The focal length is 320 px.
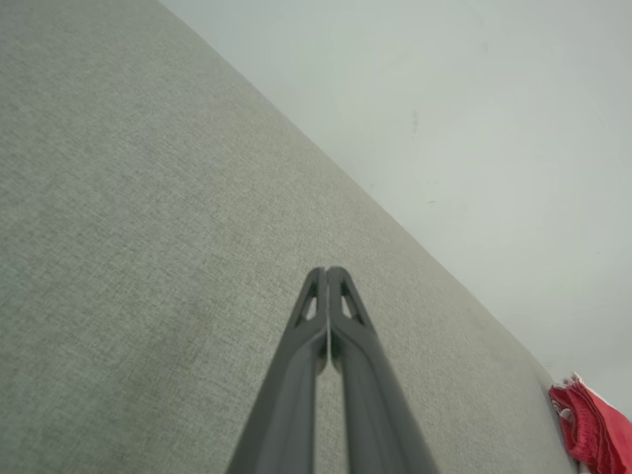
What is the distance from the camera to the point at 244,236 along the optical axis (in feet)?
0.639

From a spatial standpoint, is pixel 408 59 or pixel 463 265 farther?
pixel 463 265

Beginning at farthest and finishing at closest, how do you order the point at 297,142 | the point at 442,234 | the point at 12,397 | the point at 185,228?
the point at 442,234, the point at 297,142, the point at 185,228, the point at 12,397

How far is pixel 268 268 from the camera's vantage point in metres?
0.194

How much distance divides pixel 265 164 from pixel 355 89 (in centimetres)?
35.7

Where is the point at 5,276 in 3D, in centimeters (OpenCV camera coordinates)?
(-11.0, 1.4, 11.1)

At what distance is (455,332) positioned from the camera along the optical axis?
0.316 metres

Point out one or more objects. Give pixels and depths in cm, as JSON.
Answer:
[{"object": "garment", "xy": [593, 428], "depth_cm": 37.2}]

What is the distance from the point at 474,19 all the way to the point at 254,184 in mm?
454

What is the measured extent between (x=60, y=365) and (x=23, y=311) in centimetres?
2.3

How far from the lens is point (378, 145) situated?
581 millimetres

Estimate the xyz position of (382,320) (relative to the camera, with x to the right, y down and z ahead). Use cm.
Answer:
(4.9, 6.2, 24.0)

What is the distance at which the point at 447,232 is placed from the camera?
2.188 feet

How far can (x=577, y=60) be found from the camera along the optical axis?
454 millimetres

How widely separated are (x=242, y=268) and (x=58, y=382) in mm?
93

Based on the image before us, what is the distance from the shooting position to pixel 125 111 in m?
0.186

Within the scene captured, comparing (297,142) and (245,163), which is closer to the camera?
(245,163)

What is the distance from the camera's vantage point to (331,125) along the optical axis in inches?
22.50
